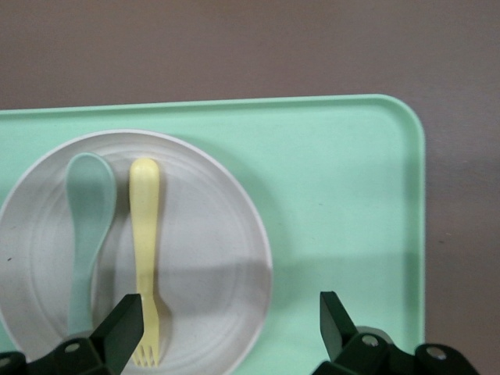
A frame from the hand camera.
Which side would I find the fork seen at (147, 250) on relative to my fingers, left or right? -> Left.
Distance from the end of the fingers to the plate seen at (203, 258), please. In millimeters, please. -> About 70 mm.
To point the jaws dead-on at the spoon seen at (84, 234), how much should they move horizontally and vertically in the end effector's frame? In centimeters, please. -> 10.9 cm to the left; 2.0 cm up.
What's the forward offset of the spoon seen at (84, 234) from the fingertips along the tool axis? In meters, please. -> About 0.056 m.
